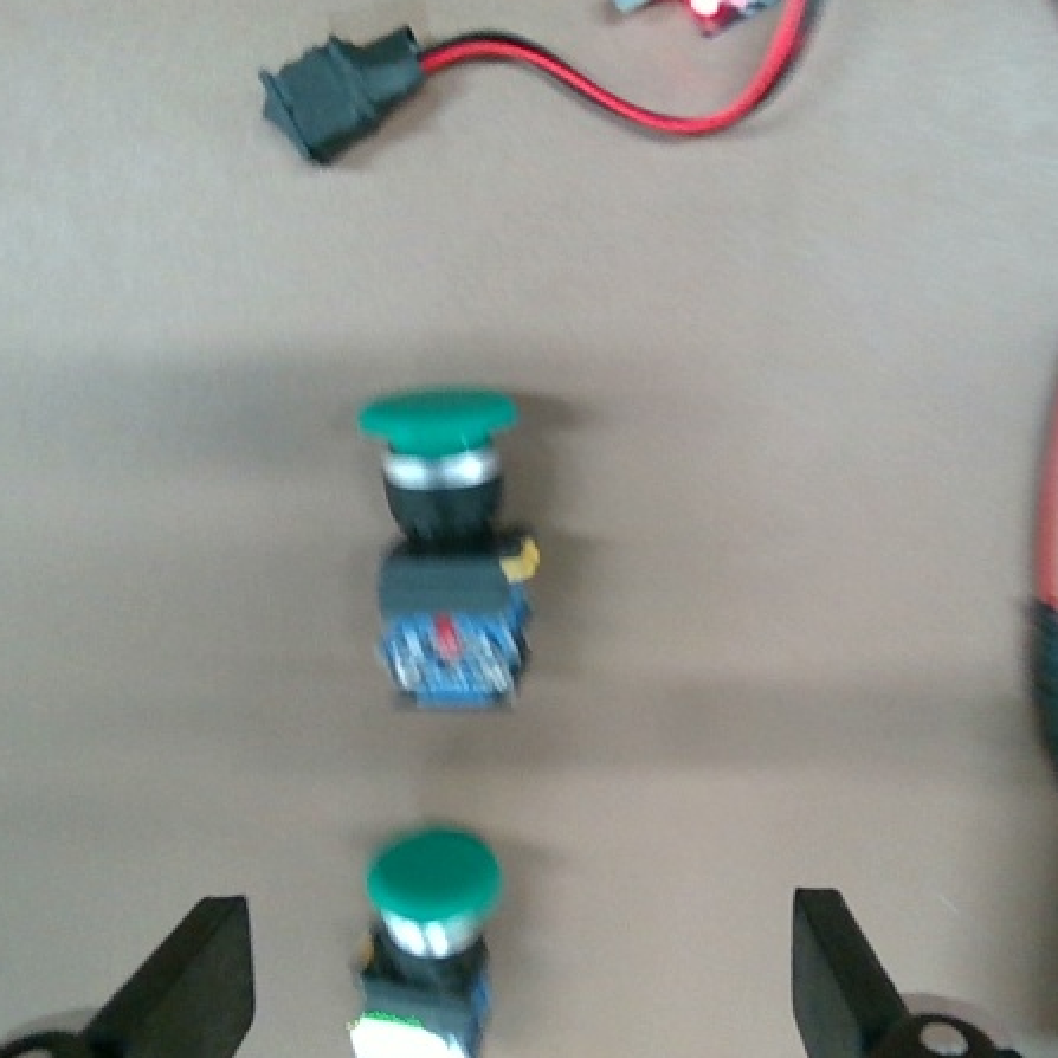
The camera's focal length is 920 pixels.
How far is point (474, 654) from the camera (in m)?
0.23
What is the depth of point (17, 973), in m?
0.31
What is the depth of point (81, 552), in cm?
26.4
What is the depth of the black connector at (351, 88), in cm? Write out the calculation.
True span ~ 3.7 cm
Edge pixels: (278, 125), (418, 55)
Span in pixels = sqrt((418 - 278)**2 + (125 - 55)**2) = 157 px
Depth = focal length * true span / span in pixels = 920 * 3.7 / 157 = 21.7 cm
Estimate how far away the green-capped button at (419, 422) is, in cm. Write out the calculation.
True span ~ 3.7 cm
Edge pixels: (360, 422), (514, 422)
Span in pixels = 514 - 360 = 154 px
Depth = focal length * true span / span in pixels = 920 * 3.7 / 154 = 22.1 cm
